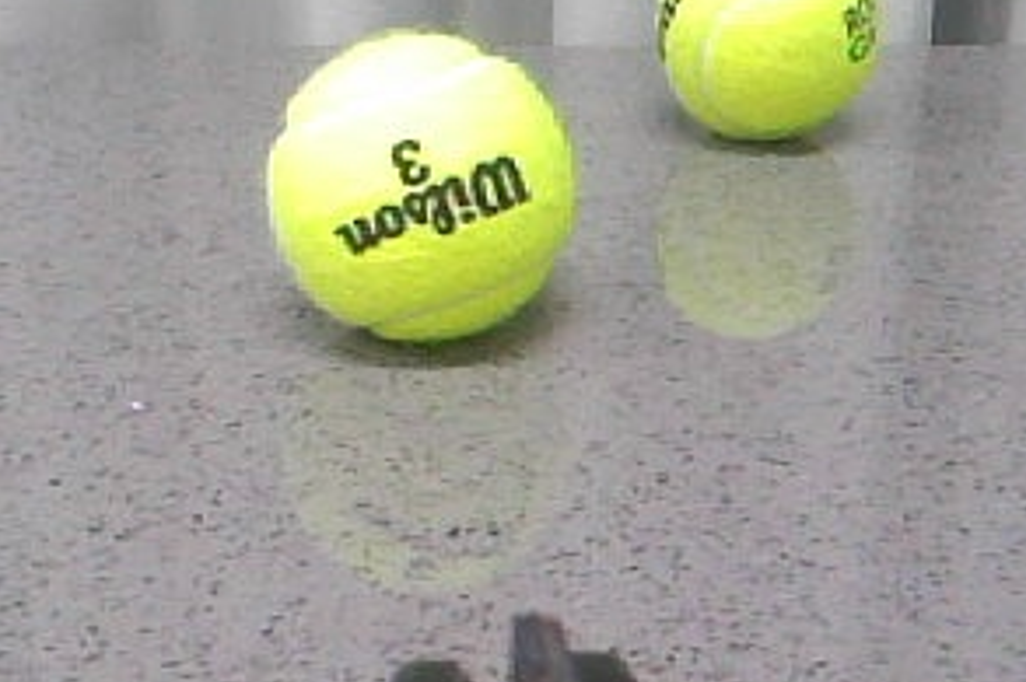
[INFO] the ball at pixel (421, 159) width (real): 64 millimeters
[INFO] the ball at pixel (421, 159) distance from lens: 349 millimeters
